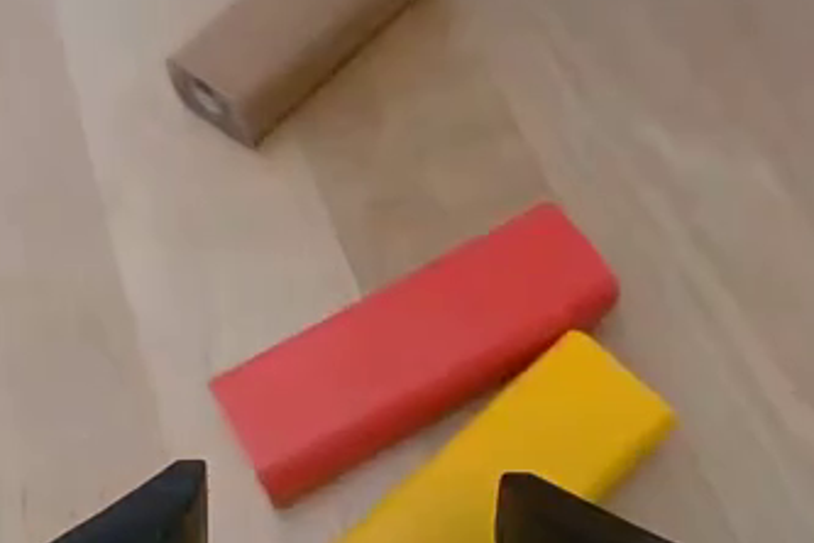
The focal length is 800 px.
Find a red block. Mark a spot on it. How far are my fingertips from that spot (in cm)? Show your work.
Where the fingertips would meet: pixel (373, 508), depth ≈ 11.0 cm
Red block: pixel (414, 348), depth ≈ 14.2 cm
Ahead = object depth − fingertip depth = 14.2 − 11.0 = 3.2 cm
Right of the fingertips ≈ 1.0 cm
Down from the fingertips ≈ -2.3 cm
Total distance = √(ahead² + right² + down²) = √(3.2² + 1.0² + (-2.3)²) = 4.1 cm
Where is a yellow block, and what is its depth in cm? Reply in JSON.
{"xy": [473, 524], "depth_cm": 12.8}
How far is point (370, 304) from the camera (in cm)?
14.6
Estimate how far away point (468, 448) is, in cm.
13.2
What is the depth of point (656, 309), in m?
0.157
